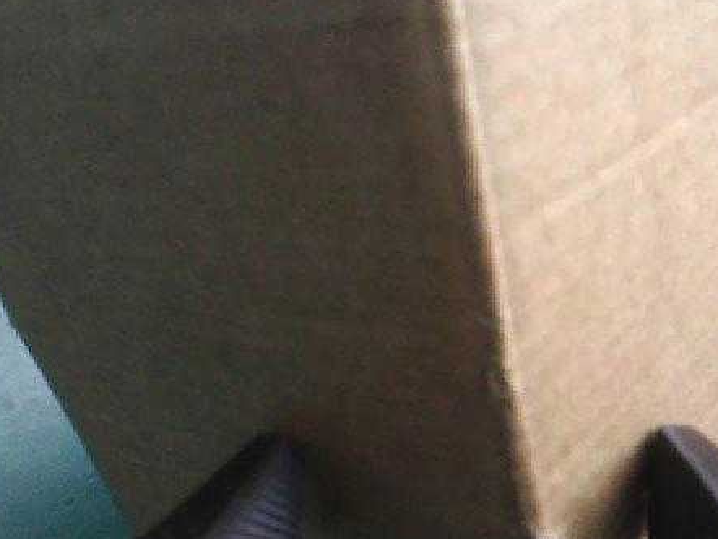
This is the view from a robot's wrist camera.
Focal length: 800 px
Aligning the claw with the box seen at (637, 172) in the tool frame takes 21 millimetres to the right and 48 millimetres up.
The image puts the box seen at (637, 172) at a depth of 106 millimetres.
